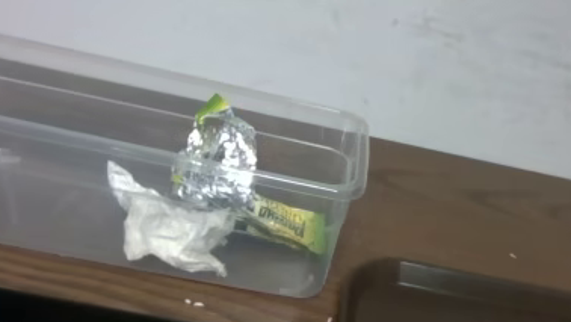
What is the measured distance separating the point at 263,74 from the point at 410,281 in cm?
33.1

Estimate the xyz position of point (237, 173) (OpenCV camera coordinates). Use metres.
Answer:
(-0.028, 0.008, 0.308)

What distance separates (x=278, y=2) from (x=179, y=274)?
342mm

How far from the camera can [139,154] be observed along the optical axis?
0.305m

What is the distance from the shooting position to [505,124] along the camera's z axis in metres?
0.582

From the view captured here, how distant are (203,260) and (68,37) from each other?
40.2cm

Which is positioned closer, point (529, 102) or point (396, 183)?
point (396, 183)

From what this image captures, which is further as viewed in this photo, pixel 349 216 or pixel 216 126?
pixel 349 216

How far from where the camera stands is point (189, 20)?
1.954 ft

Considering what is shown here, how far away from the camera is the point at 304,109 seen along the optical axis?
407mm

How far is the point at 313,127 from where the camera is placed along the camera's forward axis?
40.8cm

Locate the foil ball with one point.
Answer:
(216,161)

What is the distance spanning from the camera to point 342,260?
389mm

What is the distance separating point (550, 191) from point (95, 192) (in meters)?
0.494

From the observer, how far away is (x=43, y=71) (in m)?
0.437

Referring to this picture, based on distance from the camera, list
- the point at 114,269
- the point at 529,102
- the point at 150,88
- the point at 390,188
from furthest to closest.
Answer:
the point at 529,102 > the point at 390,188 > the point at 150,88 > the point at 114,269

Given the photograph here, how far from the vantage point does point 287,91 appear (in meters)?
0.611

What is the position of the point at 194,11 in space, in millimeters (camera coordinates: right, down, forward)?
(-98, -165, 590)
